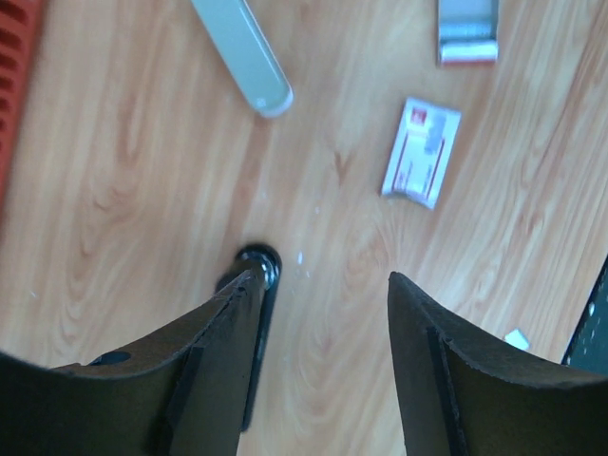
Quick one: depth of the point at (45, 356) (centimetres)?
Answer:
Approx. 34.7 centimetres
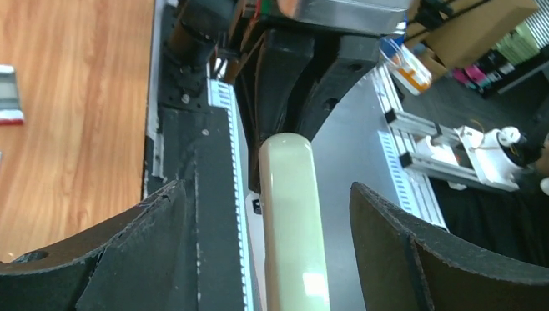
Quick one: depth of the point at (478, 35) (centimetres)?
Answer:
Approx. 305.7 centimetres
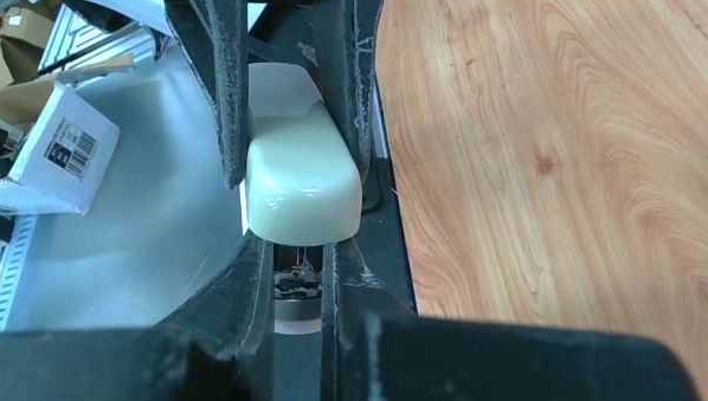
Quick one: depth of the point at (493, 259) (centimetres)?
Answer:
Approx. 38.3 centimetres
